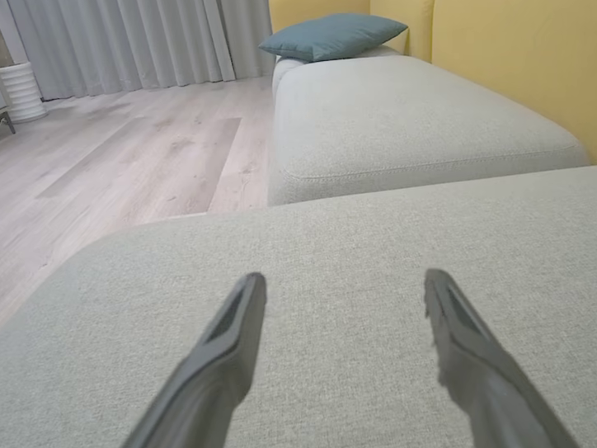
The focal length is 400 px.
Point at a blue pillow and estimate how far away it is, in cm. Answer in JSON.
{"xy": [337, 35], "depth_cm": 158.8}
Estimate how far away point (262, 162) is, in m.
1.68
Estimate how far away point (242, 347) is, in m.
0.08
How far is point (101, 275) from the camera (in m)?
0.39
